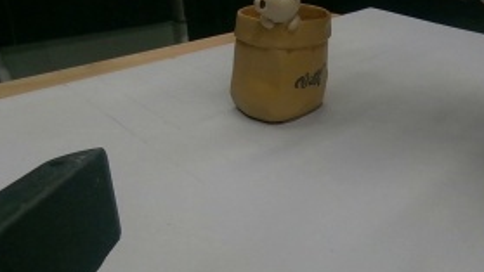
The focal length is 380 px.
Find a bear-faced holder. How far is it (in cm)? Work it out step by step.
Location: (280, 52)
Opposite edges: (276, 122), (283, 24)
Size in pixels = √((283 − 276)² + (122 − 24)²) = 98 px
Actual size ≈ 7.4 cm
Distance = focal length × actual size / size in pixels = 380 × 7.4 / 98 = 28.7 cm
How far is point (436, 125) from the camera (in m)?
0.318
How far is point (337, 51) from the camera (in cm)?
47.1
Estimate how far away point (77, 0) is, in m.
1.501
